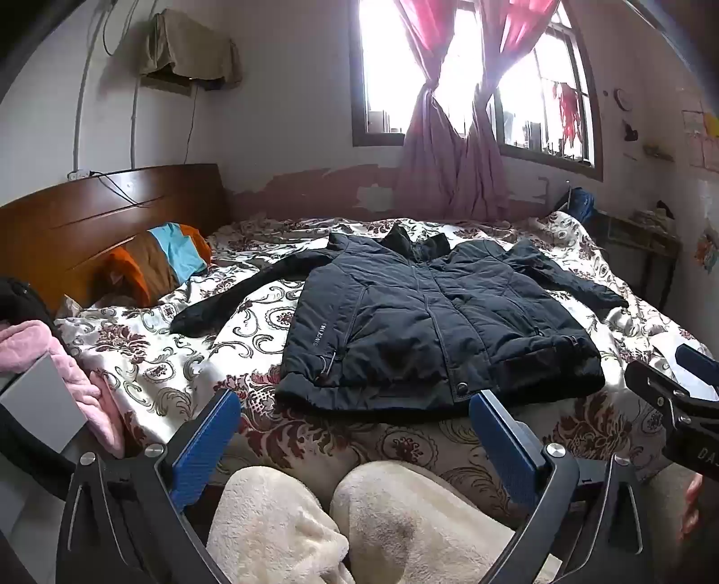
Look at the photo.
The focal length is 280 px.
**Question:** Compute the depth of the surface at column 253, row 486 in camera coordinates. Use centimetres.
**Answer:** 19.8 cm

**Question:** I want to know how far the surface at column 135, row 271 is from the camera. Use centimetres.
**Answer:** 68.2 cm

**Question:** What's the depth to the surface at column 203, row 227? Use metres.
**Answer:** 1.307 m

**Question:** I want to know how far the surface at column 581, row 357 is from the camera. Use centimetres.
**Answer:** 30.4 cm

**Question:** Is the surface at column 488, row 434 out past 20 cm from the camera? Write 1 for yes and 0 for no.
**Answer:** 0

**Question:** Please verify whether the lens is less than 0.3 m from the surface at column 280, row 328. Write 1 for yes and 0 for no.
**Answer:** 0

